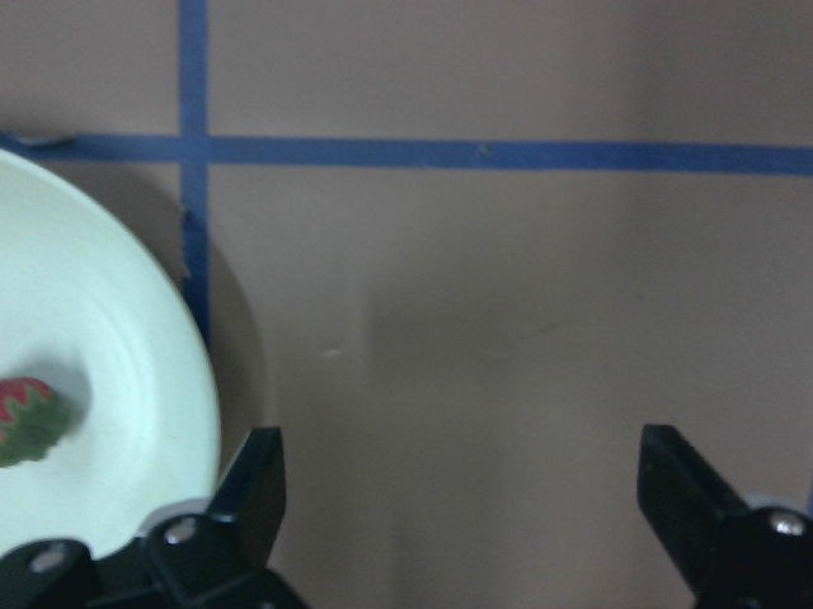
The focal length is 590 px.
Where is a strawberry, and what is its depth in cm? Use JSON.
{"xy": [34, 419], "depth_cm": 21.5}
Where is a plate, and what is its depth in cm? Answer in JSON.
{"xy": [97, 324], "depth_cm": 21.0}
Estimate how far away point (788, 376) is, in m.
0.215
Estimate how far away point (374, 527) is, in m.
0.232
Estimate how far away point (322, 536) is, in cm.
23.4
